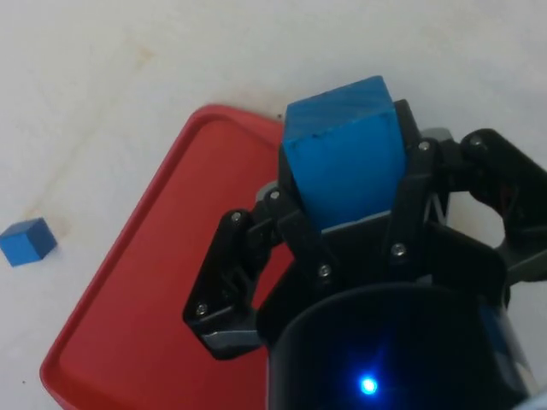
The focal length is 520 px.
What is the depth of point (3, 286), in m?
0.482
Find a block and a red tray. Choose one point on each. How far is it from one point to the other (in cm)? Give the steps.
Block: pixel (27, 241), depth ≈ 42.0 cm
Red tray: pixel (124, 352), depth ≈ 50.5 cm
Difference in the image plane ≈ 12.3 cm
Depth difference = 50.5 − 42.0 = 8.5 cm
Distance = √(difference in the image plane² + depth difference²) = √(12.3² + 8.5²) = 15.0 cm
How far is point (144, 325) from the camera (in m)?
0.487
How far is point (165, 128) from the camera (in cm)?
39.7
